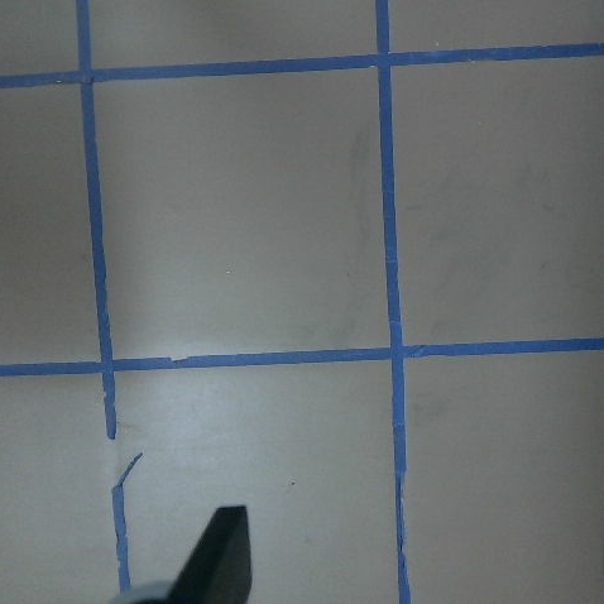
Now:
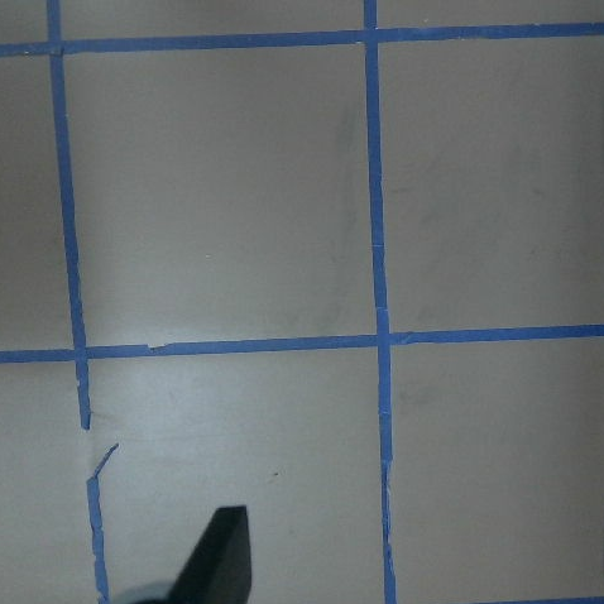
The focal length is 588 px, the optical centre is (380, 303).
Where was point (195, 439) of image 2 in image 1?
[215, 448]
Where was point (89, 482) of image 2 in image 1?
[114, 490]
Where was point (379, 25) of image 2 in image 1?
[392, 50]
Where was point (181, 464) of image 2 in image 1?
[202, 473]
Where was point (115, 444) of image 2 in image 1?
[139, 453]
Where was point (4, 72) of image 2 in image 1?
[37, 100]
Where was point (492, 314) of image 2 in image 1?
[503, 327]
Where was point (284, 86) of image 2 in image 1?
[301, 109]
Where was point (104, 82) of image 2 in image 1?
[130, 108]
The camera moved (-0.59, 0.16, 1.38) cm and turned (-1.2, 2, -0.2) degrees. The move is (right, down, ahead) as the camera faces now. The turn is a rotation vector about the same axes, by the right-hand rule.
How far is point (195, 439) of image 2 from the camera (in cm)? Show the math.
In image 1: (215, 448)
Lens distortion: small
Corrected for the turn = (215, 448) rotated by (1.2, -2, 0.2) degrees = (193, 436)
Disparity in y = 436 - 439 = -3 px, too small to triangulate
Estimated depth: about 48.7 cm
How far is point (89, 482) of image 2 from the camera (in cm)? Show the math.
In image 1: (114, 490)
Lens distortion: small
Corrected for the turn = (114, 490) rotated by (1.2, -2, 0.2) degrees = (90, 479)
Disparity in y = 479 - 482 = -3 px, too small to triangulate
Estimated depth: about 48.9 cm
